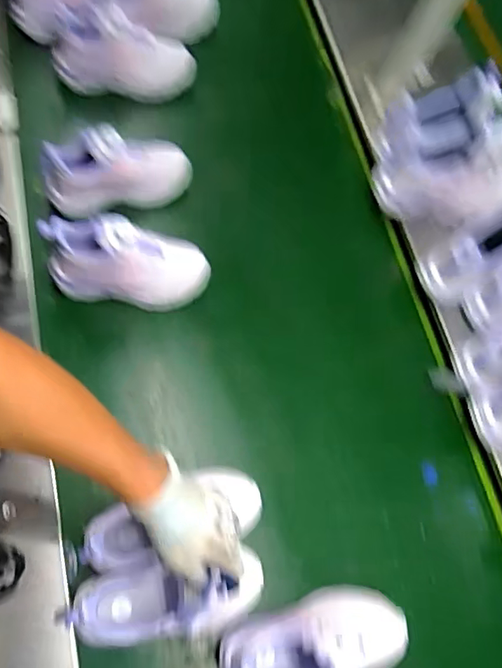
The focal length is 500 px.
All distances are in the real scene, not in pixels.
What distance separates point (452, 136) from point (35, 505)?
0.797 metres

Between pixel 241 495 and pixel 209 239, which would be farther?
pixel 209 239

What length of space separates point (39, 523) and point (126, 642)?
0.910ft

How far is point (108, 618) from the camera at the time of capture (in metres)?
0.478

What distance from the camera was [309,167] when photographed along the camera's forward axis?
0.969 m

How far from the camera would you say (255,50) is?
988 mm

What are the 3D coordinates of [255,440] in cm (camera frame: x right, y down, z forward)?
(-0.3, 17.9, 80.6)

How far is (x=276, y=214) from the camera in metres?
0.972

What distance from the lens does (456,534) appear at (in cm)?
75.2

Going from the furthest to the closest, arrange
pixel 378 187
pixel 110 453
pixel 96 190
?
pixel 378 187
pixel 96 190
pixel 110 453

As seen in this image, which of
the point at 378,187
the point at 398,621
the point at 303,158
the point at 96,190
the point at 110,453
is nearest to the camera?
the point at 110,453

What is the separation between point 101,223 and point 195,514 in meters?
0.408

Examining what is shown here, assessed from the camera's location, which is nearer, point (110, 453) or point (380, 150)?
point (110, 453)

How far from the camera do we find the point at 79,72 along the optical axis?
0.903 meters

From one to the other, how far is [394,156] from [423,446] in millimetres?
430

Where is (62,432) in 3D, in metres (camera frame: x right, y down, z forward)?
(-0.137, 0.072, 0.333)

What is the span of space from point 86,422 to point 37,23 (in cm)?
89.3

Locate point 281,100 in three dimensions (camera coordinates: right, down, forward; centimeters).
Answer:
(3.0, -38.3, 97.1)

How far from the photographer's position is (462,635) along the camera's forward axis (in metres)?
0.726

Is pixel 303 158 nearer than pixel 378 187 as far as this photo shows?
No

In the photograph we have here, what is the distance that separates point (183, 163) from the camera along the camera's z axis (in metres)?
0.818

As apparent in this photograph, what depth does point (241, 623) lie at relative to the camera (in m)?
0.554

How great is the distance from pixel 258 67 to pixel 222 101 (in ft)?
0.264
